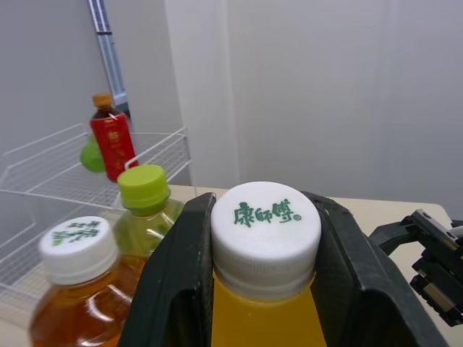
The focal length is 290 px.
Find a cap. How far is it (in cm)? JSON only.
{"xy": [265, 224], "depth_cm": 7.7}
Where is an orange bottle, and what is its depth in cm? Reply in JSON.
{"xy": [82, 311], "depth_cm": 13.9}
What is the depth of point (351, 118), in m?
0.864
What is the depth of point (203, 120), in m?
0.839
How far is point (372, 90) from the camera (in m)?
0.822
